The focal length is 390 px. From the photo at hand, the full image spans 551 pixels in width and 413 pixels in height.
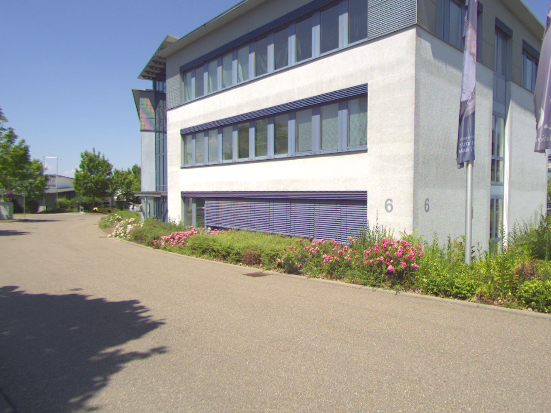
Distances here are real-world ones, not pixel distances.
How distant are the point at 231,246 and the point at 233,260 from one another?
0.39 metres

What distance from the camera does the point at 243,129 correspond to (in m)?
19.4

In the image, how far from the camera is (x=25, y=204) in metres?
56.8

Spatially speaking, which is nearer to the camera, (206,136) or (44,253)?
(44,253)

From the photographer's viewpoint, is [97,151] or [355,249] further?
[97,151]

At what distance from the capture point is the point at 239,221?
17.4m

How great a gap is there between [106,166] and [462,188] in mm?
60200

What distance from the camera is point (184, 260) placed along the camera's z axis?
37.7 feet

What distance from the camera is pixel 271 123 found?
51.7 ft

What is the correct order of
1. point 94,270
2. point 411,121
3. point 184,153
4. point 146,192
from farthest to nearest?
point 146,192, point 184,153, point 411,121, point 94,270

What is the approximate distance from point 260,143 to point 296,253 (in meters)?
8.33

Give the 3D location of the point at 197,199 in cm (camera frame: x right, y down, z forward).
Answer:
(-401, -33, 2047)

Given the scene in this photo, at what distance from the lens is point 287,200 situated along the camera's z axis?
15021mm

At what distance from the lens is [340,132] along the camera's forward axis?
13003mm

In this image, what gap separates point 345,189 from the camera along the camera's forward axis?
12.7 meters

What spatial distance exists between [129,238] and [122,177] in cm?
6699

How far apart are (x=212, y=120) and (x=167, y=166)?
4988 mm

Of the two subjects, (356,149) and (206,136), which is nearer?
(356,149)

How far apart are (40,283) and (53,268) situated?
2.14 meters

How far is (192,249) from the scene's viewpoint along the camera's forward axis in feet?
40.7

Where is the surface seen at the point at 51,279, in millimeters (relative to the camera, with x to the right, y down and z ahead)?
(-4634, 1456, 8349)

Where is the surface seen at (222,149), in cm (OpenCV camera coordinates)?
(-246, -254, 1845)

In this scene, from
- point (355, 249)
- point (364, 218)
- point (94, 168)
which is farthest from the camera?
point (94, 168)
